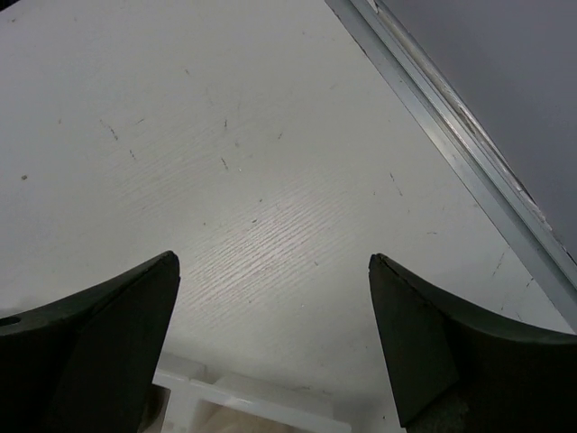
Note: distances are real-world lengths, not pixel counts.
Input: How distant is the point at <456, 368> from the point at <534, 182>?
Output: 35.2cm.
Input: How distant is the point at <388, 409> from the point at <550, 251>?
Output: 21.6cm.
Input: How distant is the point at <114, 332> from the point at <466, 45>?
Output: 38.7cm.
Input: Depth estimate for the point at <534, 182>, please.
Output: 34.8cm.
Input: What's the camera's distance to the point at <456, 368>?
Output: 7.3cm.
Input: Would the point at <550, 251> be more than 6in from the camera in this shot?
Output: Yes.
